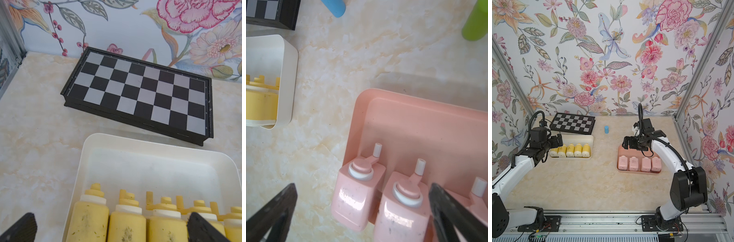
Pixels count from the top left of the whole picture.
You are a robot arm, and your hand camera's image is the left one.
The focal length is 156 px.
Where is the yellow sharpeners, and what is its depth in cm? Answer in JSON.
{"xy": [87, 229], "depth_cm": 17.3}
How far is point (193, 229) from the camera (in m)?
0.09
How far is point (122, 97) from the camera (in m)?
0.33
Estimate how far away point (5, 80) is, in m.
0.44
